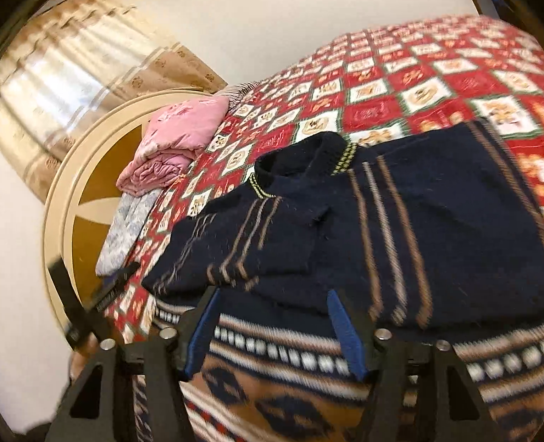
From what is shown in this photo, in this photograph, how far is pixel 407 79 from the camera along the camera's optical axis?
27.0cm

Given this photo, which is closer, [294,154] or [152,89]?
[294,154]

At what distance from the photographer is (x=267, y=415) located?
0.119 metres

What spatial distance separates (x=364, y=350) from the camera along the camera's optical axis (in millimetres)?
64

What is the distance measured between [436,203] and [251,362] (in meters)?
0.199

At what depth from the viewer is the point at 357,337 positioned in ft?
0.231

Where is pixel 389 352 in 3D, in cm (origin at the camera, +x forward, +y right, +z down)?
(5.9, 4.2, 4.6)

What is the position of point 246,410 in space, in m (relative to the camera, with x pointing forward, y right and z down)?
(0.129, -0.021, 0.157)

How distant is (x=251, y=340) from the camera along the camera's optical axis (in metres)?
0.173

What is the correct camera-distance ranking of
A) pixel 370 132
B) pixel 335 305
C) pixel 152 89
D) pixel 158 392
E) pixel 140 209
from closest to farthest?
pixel 158 392
pixel 335 305
pixel 370 132
pixel 140 209
pixel 152 89

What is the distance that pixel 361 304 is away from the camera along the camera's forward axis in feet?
0.444

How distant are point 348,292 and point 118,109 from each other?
1373 millimetres

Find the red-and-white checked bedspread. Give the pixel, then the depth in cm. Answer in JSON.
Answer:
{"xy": [431, 89], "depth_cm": 21.2}

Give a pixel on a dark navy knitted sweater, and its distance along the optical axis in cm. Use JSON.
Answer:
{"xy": [395, 217], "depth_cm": 15.5}

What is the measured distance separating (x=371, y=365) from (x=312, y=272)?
0.388ft

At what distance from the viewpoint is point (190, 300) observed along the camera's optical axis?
26.3cm

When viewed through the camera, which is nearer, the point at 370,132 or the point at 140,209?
the point at 370,132

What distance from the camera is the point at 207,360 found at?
0.605 feet

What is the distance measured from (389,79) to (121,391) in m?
0.507
